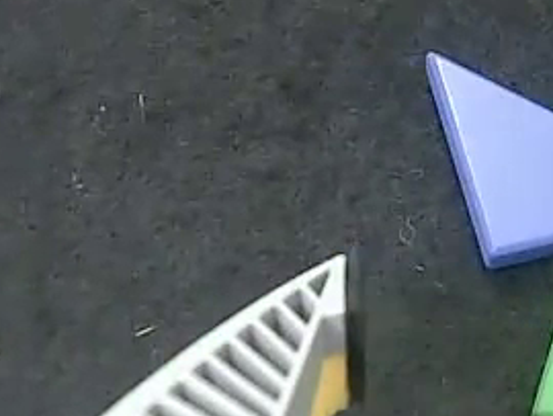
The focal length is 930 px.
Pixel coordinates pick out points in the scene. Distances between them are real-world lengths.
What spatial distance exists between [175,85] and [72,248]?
1.57 inches

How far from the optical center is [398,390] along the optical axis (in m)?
0.17

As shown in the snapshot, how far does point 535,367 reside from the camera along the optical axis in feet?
0.55

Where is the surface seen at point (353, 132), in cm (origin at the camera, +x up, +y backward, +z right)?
(1.6, -19.1, 1.6)

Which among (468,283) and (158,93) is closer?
(468,283)

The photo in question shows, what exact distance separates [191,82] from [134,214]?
0.102 ft

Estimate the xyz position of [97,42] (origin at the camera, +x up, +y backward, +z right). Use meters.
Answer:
(0.036, -0.207, -0.039)

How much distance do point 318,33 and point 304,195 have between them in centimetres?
3.9

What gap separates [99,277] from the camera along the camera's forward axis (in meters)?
0.18

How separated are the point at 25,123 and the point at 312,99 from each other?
0.06 metres

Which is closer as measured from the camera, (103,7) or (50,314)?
(50,314)

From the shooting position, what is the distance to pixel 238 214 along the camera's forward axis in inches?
7.35

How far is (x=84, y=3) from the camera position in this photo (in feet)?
0.69

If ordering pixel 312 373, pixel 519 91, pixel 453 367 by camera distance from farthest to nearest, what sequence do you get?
1. pixel 519 91
2. pixel 453 367
3. pixel 312 373

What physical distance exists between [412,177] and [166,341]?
56 mm

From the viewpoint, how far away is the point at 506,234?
0.559ft

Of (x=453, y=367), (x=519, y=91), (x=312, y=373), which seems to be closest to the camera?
(x=312, y=373)

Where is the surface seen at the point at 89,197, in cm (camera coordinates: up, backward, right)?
(0.2, -19.2, -3.7)

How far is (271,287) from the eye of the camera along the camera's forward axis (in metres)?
0.18

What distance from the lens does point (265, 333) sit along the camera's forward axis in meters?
0.11

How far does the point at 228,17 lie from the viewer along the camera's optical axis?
0.21 m

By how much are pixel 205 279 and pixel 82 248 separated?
2.5cm
